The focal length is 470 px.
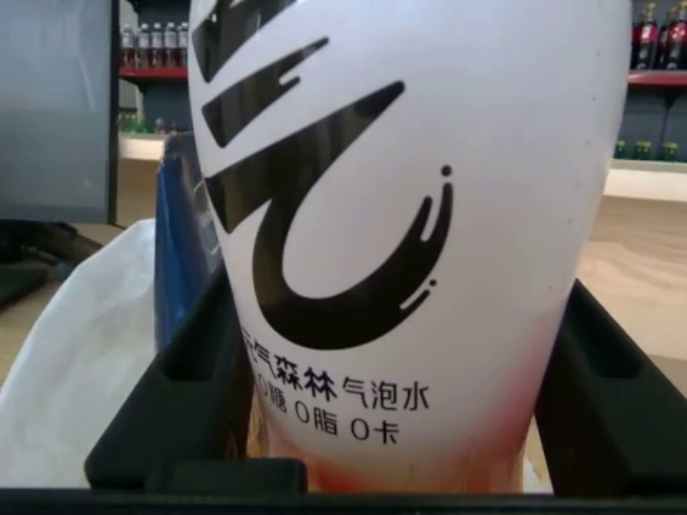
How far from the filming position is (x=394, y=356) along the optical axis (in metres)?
0.07

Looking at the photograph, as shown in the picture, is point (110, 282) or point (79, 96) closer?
point (110, 282)

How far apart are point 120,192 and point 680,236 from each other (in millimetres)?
522

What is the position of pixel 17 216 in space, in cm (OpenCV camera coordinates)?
(-29.9, -3.8, 43.4)

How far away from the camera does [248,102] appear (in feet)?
0.19

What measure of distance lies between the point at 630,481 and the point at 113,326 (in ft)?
0.89

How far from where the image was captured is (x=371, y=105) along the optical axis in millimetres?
54

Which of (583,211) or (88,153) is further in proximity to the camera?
(88,153)

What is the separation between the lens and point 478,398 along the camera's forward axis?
0.249ft

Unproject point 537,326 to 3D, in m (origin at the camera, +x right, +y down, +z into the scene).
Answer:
(0.031, 0.011, 0.074)

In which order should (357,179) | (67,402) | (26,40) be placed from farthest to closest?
(26,40)
(67,402)
(357,179)

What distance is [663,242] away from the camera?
1.307 feet

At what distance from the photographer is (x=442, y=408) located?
2.95 inches

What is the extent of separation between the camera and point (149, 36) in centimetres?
190.3

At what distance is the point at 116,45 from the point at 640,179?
0.46 meters

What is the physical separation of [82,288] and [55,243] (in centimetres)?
43.4

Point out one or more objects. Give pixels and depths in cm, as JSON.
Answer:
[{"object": "bottle", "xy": [395, 215], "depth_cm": 6.0}]

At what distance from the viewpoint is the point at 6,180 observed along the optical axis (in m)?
0.43
